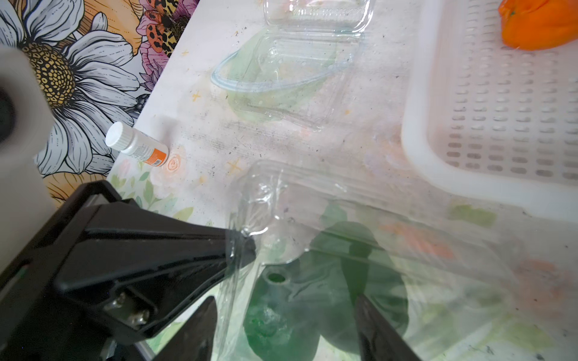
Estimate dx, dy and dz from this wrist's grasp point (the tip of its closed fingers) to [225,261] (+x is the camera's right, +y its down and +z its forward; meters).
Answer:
(-0.035, -0.009, 0.026)

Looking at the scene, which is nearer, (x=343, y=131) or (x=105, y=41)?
(x=343, y=131)

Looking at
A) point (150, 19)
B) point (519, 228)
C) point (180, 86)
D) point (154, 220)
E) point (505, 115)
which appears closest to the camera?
point (154, 220)

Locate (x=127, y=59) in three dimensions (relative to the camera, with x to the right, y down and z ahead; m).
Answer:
(-0.352, -0.270, 0.455)

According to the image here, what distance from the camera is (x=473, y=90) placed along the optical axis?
0.21 metres

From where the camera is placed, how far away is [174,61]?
0.44 m

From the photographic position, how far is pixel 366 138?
245 millimetres

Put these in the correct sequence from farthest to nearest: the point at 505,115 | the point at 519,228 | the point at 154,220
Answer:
the point at 505,115 → the point at 519,228 → the point at 154,220

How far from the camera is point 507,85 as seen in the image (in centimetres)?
20.1

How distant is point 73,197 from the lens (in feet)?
0.40

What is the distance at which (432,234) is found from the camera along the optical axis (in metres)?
0.20

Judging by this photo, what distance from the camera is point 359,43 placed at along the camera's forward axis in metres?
0.28

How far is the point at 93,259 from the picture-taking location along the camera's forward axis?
9.1 centimetres

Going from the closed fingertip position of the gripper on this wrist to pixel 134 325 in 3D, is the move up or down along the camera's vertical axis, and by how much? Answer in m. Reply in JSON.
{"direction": "down", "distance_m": 0.020}

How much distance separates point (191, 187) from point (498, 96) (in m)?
0.40

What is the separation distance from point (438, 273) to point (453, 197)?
0.229 ft

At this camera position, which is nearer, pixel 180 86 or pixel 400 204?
pixel 400 204

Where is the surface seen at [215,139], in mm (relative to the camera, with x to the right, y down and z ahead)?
(-113, -75, 338)

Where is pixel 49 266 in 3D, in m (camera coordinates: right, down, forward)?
(-0.100, 0.032, 0.087)

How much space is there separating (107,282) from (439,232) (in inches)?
9.97

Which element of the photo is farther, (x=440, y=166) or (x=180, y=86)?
(x=180, y=86)

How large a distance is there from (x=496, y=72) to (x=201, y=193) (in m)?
0.39

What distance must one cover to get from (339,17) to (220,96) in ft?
0.73

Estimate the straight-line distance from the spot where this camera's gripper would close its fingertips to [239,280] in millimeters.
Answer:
35

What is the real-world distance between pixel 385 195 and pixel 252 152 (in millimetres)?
187

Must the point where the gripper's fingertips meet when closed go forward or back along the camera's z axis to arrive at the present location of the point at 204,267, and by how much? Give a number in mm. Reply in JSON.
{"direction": "forward", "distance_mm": 29}

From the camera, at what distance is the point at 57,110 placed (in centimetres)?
39.5
